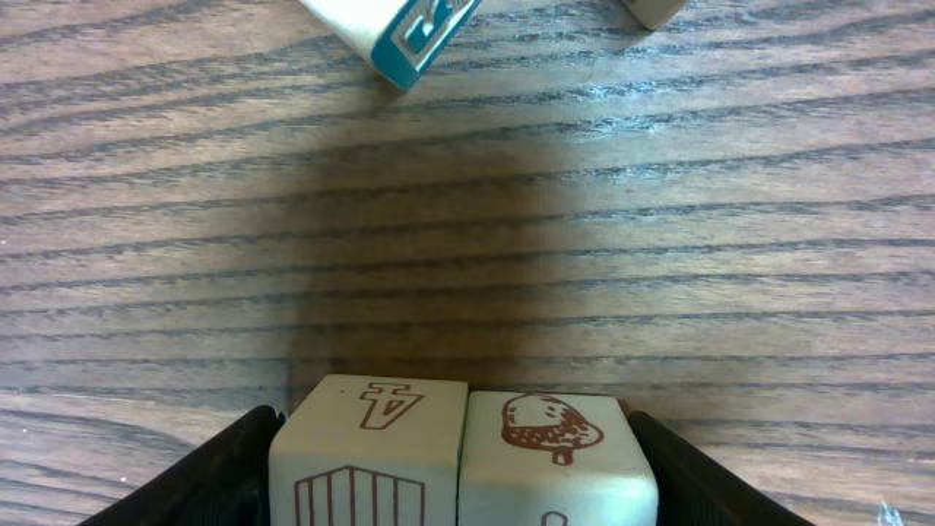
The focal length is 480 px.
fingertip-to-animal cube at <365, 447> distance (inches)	1.0
